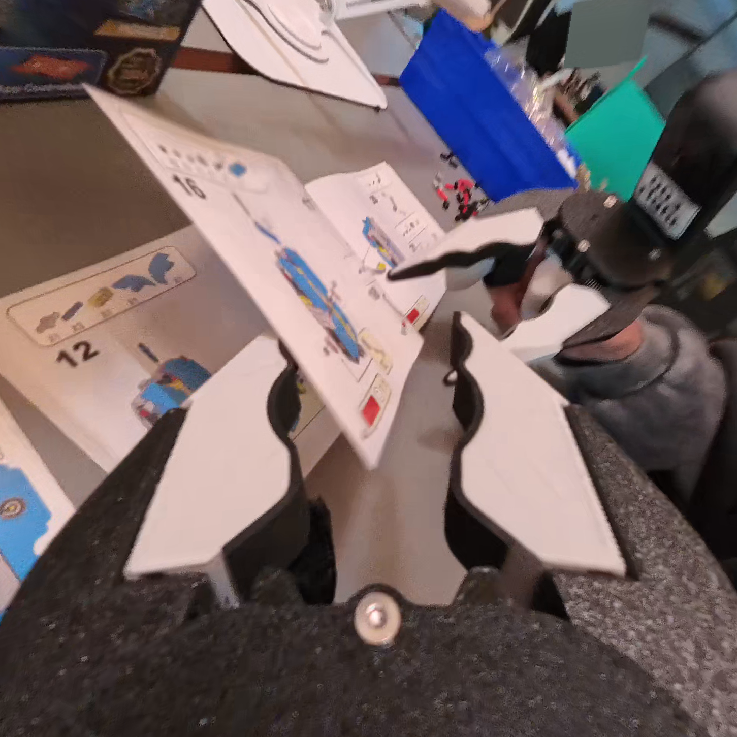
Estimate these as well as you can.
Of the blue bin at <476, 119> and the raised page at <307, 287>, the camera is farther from the blue bin.
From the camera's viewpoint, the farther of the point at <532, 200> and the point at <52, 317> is the point at <532, 200>.
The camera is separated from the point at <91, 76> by 0.200 m.
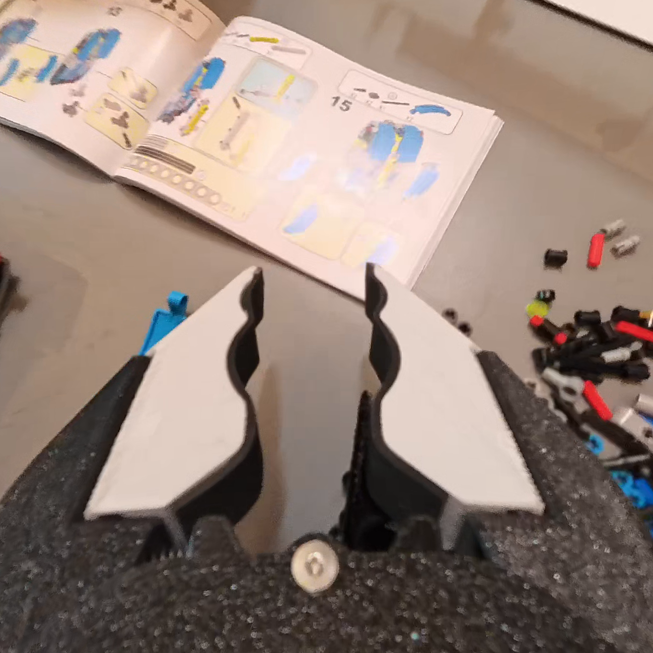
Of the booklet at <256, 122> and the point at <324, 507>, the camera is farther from the booklet at <256, 122>.
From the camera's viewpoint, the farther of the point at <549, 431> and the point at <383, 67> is the point at <383, 67>.
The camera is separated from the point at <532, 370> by 0.179 m.
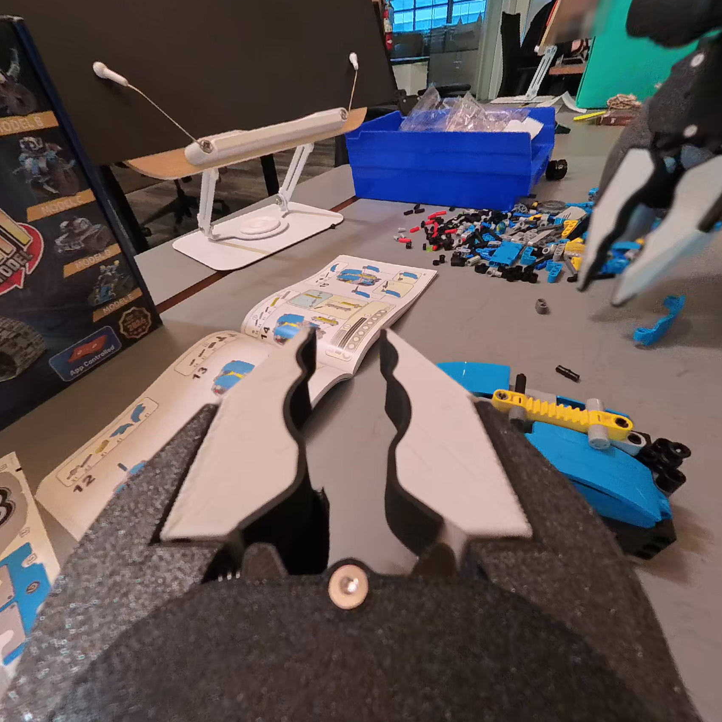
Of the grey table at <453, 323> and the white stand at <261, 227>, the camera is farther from the white stand.
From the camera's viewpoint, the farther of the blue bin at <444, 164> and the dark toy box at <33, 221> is the blue bin.
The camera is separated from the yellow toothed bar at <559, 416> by 0.156 m.
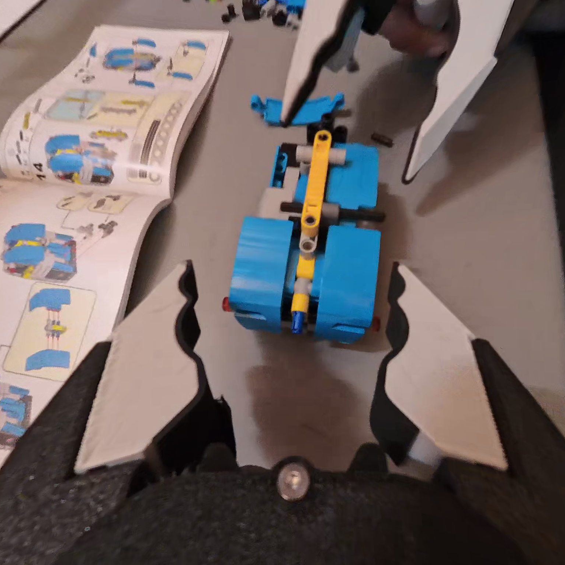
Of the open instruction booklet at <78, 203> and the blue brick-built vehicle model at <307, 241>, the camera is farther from the open instruction booklet.
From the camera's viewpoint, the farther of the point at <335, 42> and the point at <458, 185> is the point at <458, 185>.
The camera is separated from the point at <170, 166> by 0.216 m.
